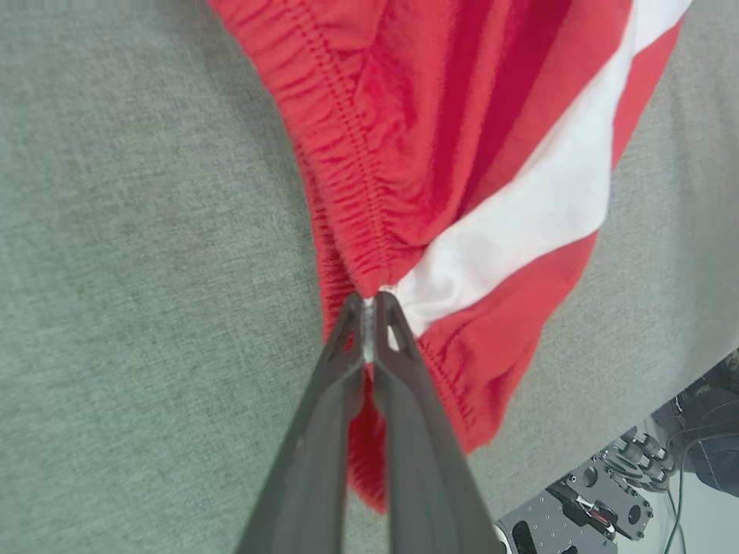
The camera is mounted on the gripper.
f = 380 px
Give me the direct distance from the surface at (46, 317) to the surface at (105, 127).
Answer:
53 millimetres.
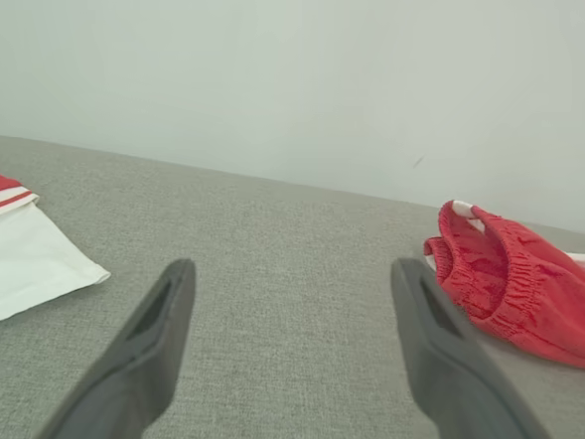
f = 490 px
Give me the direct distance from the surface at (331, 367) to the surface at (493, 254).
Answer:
141 millimetres.
